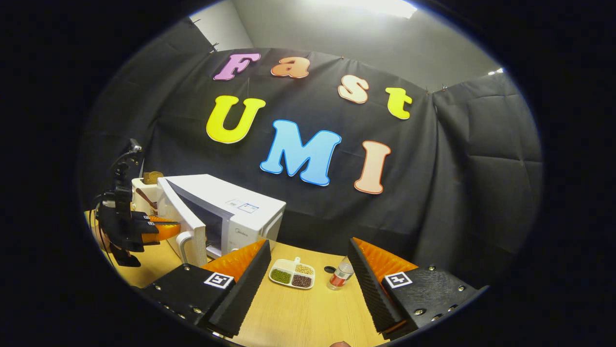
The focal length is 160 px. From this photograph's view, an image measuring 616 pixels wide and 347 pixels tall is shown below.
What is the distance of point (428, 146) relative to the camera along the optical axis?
0.69m

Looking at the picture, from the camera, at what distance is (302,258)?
1.806 feet

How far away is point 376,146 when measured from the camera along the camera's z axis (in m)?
0.71

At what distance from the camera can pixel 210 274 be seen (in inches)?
2.41

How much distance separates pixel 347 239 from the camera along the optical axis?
700 mm

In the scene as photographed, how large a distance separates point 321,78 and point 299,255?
40.14 inches

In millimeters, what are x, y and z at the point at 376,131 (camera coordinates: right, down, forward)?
(349, -247, 716)

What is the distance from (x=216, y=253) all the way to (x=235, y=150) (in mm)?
564

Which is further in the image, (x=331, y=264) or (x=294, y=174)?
(x=294, y=174)

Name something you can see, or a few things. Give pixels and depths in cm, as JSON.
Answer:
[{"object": "bottle", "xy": [341, 275], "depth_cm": 36.0}, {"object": "divided dish", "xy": [292, 273], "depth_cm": 41.9}]

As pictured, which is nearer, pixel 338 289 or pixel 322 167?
pixel 338 289

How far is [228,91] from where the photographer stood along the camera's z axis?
28.90 inches

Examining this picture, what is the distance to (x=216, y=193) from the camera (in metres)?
0.43

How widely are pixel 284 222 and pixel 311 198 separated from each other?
19.4 centimetres

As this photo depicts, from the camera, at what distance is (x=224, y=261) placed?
0.09m

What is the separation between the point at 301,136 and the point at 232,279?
71.6 centimetres

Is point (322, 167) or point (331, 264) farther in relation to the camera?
point (322, 167)

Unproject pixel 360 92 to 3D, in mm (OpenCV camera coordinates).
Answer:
(292, -515, 731)
